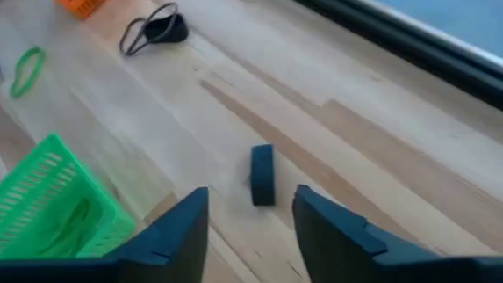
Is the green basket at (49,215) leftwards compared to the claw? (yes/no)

Yes.

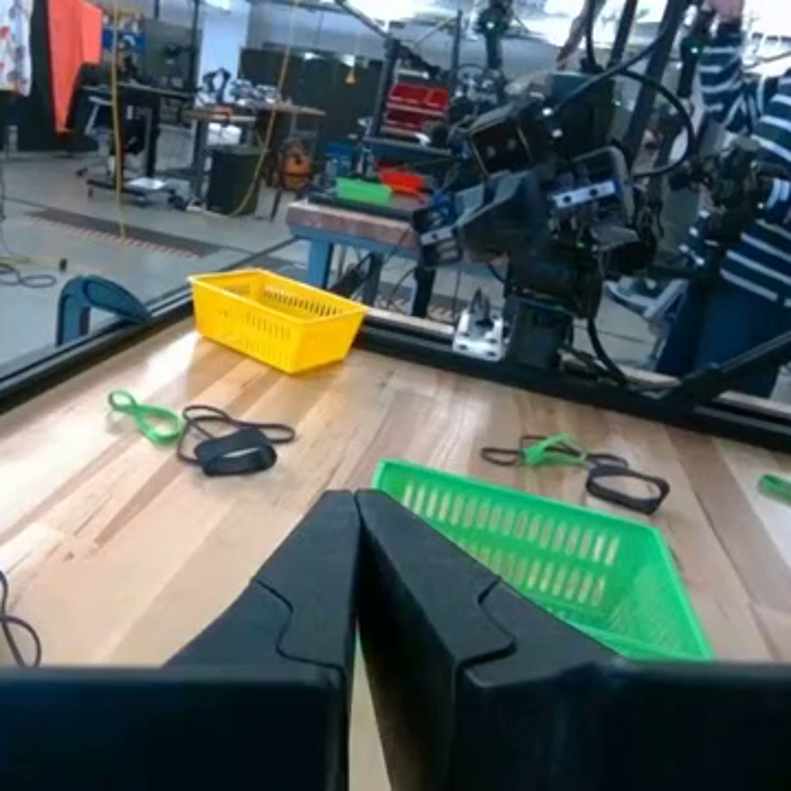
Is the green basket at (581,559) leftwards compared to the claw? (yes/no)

No.

